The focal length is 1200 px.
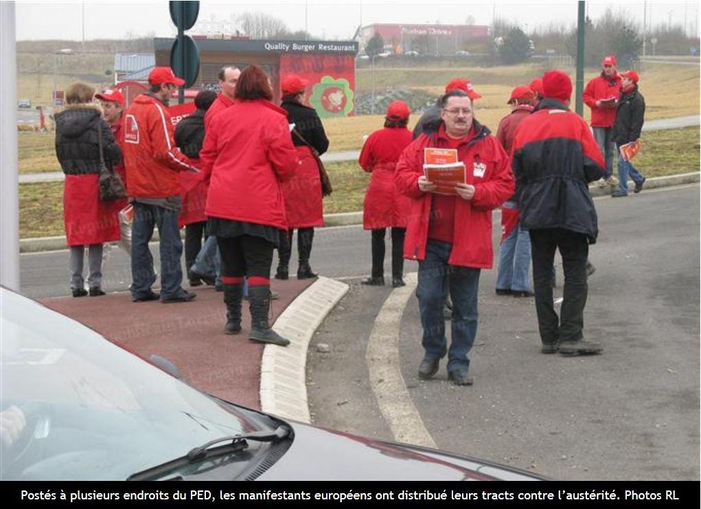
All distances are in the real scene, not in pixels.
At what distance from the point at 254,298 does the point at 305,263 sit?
3.07 m

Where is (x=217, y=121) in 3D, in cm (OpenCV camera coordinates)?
(-95, -95, 861)

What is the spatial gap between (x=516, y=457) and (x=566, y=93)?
11.4 feet

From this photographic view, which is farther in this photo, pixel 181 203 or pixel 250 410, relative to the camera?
pixel 181 203

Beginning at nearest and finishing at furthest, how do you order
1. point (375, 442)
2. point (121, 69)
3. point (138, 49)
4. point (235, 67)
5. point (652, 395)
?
1. point (375, 442)
2. point (652, 395)
3. point (235, 67)
4. point (121, 69)
5. point (138, 49)

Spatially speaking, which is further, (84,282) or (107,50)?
(107,50)

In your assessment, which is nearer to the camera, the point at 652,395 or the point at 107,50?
the point at 652,395

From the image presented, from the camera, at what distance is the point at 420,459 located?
3.64 metres

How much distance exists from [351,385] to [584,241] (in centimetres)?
214

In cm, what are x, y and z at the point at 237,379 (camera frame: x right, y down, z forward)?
(-72, 80, 769)

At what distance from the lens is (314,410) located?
7.54 metres

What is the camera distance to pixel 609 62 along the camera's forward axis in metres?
18.1

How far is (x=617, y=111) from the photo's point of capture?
715 inches

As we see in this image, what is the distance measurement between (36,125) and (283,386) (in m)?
35.7

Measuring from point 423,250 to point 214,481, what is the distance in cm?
498

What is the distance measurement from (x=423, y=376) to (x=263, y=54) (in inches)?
1523

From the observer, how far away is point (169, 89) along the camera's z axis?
10.3m

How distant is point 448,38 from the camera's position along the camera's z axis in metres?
58.3

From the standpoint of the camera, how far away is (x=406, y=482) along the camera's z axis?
336 centimetres

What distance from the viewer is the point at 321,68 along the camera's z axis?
162 ft

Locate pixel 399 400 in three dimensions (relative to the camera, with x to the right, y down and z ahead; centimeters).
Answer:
(31, 94, 775)

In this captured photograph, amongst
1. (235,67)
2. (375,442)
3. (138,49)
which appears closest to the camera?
(375,442)

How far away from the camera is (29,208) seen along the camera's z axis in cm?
1872
